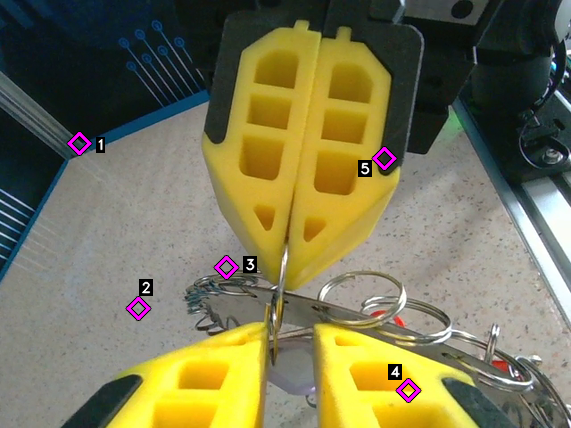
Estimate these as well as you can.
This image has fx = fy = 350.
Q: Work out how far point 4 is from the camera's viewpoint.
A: 6.2cm
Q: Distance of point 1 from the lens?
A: 77.3cm
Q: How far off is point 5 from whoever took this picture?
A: 8.5cm
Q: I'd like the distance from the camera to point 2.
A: 39.4cm
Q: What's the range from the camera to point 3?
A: 37.7cm
